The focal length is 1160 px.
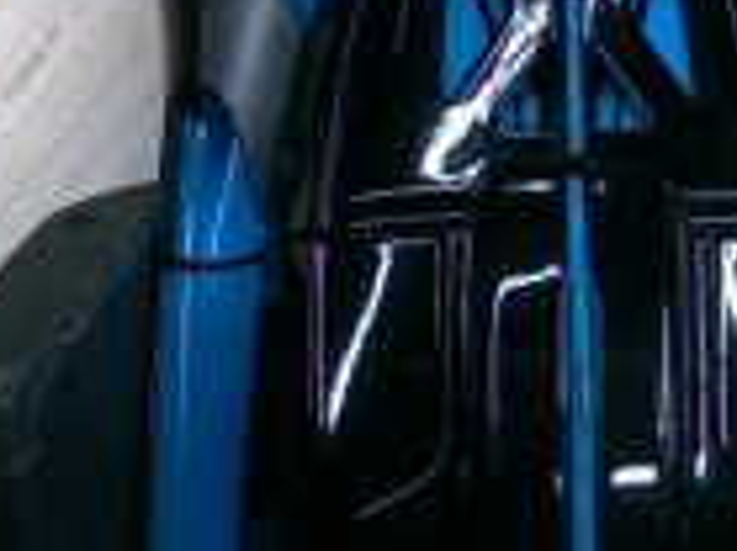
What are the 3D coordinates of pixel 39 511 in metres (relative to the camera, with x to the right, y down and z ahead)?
(-0.019, 0.014, 0.070)

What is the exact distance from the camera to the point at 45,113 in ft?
0.384

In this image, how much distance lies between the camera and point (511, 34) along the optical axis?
0.270 ft

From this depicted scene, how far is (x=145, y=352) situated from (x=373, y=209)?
1.9 cm

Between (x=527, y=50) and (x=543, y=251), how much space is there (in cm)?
1.5

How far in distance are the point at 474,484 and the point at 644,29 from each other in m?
0.035

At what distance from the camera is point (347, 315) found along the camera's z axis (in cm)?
8.2

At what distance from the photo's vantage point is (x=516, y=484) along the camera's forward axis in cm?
7.8

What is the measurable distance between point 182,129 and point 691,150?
0.120ft

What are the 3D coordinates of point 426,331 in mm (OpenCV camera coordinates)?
(4, 4, 81)

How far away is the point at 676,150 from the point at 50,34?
0.068 m

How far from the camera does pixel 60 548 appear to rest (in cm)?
7.3

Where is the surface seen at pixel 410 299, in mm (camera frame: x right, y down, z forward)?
(3, 2, 81)

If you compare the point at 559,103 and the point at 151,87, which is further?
the point at 151,87

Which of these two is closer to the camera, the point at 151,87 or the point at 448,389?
the point at 448,389

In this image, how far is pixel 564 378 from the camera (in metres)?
0.078

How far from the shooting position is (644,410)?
3.05 inches

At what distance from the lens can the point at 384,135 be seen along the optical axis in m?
0.083

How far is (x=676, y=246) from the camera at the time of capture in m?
0.079

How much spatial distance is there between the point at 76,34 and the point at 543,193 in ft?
0.197
